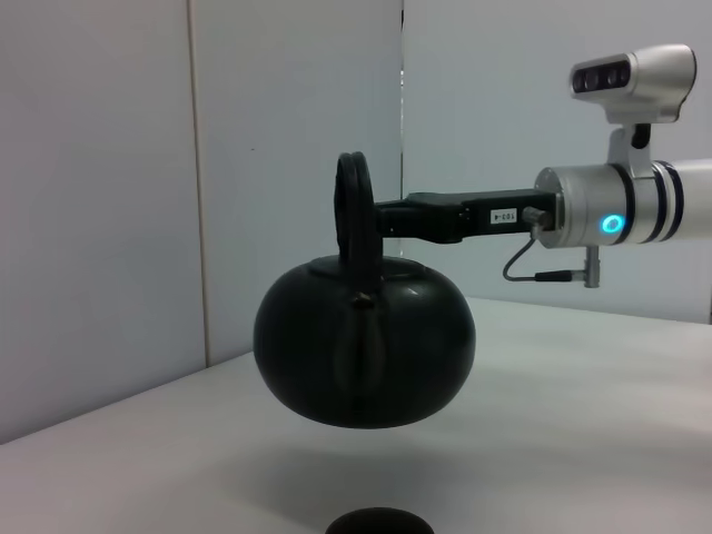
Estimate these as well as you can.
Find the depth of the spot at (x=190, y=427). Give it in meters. Depth: 0.519 meters.
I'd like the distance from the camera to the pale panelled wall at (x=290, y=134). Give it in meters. That's 0.738 meters.
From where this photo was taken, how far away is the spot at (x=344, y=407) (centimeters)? About 34.3 centimeters from the camera.
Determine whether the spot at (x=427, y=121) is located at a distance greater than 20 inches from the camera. Yes.
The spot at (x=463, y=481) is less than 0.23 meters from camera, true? No.
